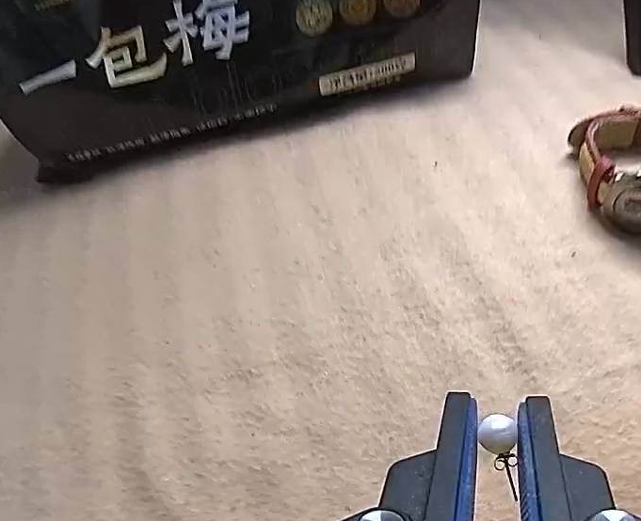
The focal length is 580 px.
Operator: What's the distance from my viewpoint to the spot at pixel [391, 108]?
Robot: 266 millimetres
Operator: Tell me the distance from the viewpoint to the spot at pixel [520, 288].
Robot: 188 millimetres
Operator: Please tell me the depth of the spot at pixel [13, 142] as seen from the camera.
Robot: 309 millimetres
